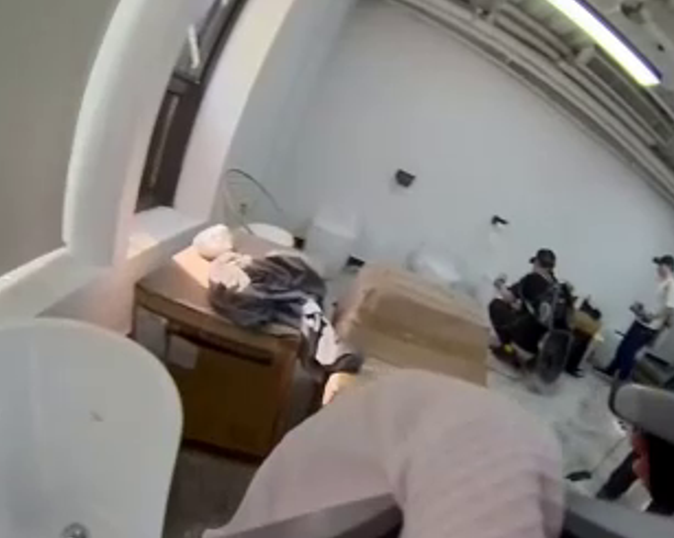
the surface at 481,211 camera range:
314.5 cm
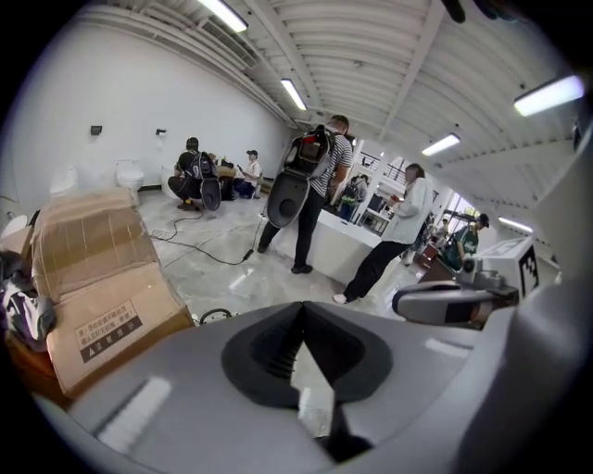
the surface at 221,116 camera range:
214.7 cm
